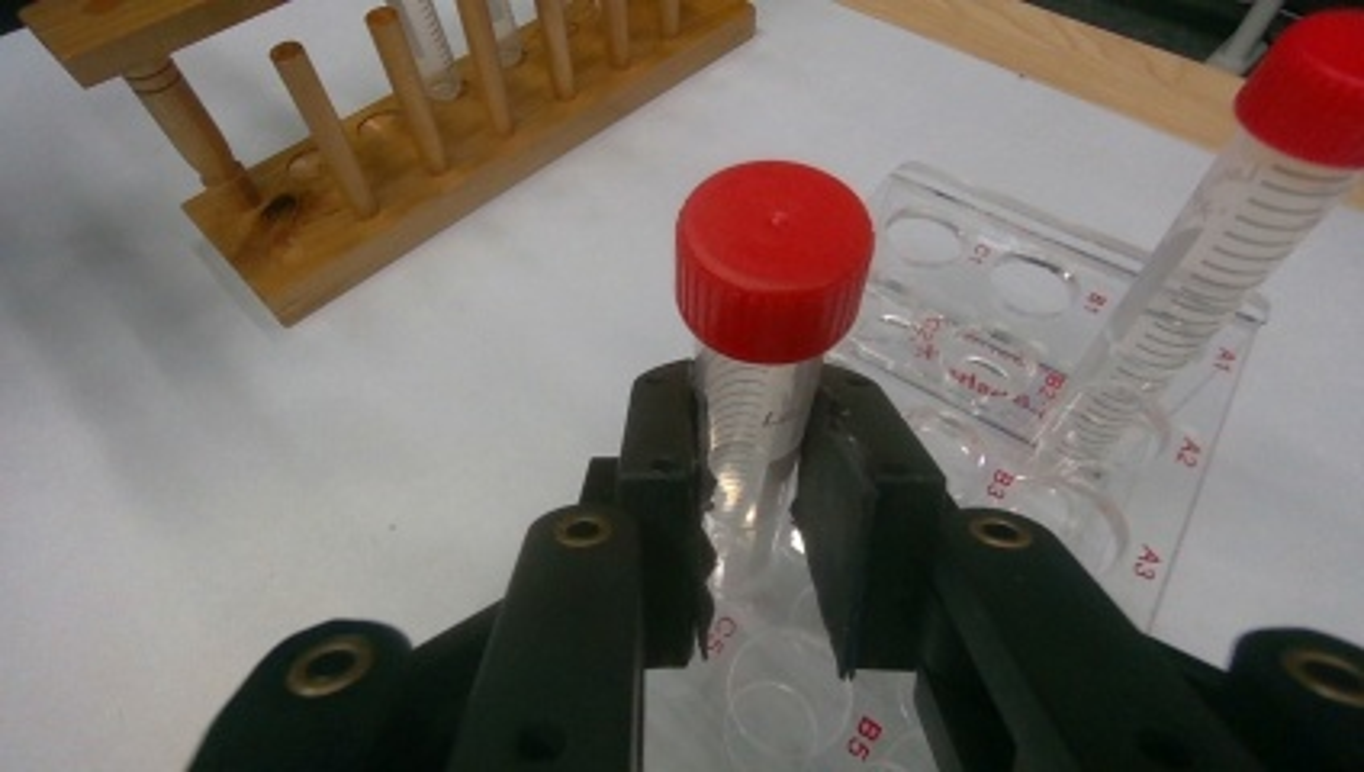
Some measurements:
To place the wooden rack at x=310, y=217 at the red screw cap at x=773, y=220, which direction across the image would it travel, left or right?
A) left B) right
B
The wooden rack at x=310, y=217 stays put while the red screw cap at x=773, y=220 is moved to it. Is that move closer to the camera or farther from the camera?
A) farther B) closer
A
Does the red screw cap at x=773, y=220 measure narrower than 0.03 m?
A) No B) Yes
B
